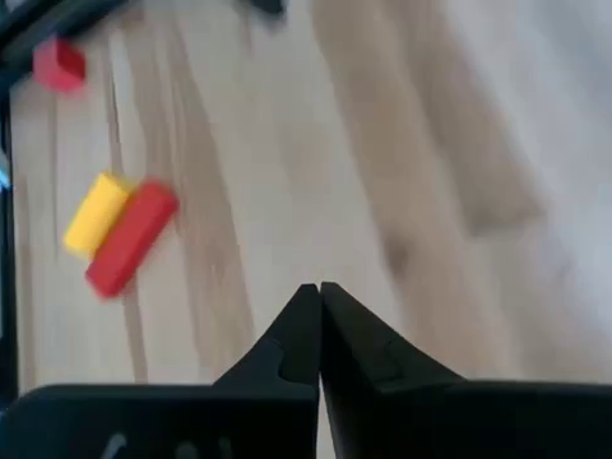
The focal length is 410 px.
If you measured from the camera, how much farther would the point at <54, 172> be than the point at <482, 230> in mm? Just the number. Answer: 150
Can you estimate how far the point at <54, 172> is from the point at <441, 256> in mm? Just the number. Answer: 345
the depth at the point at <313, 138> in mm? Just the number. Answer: 265
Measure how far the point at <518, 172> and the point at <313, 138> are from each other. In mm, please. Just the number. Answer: 117
